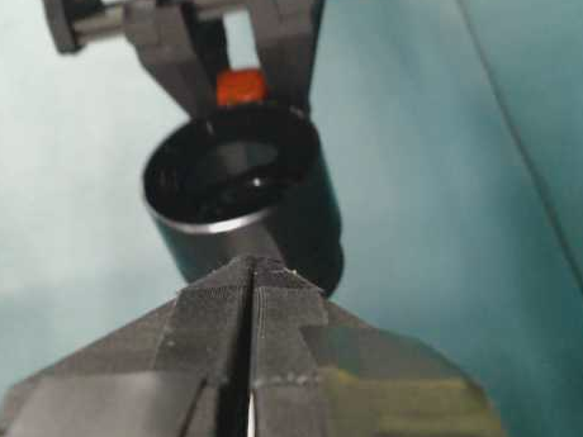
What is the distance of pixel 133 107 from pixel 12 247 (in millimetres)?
128

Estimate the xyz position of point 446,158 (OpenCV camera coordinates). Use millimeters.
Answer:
(91, -35, 468)

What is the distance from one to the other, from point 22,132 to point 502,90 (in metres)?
0.318

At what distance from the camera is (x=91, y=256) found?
0.465 meters

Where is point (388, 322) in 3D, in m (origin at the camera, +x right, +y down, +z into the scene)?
(0.050, 0.053, 0.404)

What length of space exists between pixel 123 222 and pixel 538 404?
258 millimetres

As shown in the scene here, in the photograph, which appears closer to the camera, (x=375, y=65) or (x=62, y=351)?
(x=62, y=351)

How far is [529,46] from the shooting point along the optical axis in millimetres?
517

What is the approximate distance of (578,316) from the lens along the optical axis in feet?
1.277

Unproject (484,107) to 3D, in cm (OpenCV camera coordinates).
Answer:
(11.8, -6.8, 49.0)

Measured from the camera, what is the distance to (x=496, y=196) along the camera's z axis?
1.458ft

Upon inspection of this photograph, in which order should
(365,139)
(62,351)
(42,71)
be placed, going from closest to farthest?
(62,351) < (365,139) < (42,71)

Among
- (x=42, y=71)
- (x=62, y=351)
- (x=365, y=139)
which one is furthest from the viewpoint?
(x=42, y=71)

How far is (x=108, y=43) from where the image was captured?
0.590 m

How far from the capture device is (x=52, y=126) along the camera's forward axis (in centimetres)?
54.3

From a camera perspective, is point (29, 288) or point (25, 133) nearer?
point (29, 288)

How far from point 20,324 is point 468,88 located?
304 mm

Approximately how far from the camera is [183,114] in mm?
527

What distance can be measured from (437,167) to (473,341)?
0.118m

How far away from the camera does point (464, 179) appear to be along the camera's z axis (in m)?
0.456

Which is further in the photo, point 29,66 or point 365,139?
point 29,66

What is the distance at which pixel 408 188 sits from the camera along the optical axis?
18.07 inches
